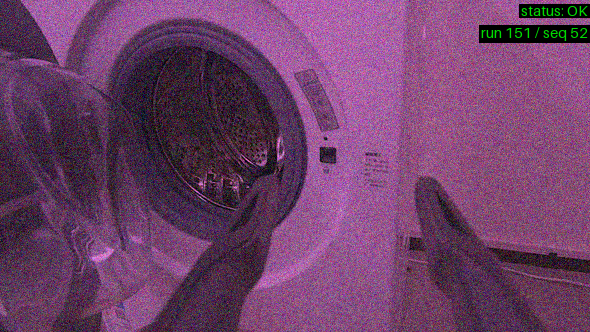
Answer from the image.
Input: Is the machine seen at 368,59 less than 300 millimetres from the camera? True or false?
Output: false
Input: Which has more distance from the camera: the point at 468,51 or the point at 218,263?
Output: the point at 468,51
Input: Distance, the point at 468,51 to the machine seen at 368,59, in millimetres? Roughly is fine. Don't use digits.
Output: five hundred sixty-three millimetres
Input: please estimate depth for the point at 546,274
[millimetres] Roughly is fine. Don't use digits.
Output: eight hundred sixty-seven millimetres
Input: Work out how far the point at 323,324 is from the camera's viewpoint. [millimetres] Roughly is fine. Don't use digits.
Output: five hundred forty-eight millimetres
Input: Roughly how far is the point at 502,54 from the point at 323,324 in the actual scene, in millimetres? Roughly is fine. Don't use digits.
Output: seven hundred twenty-seven millimetres
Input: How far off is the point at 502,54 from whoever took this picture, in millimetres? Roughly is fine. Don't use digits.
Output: seven hundred seventy-one millimetres
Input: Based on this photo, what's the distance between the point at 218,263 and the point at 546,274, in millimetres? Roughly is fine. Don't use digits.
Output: one thousand ninety-six millimetres
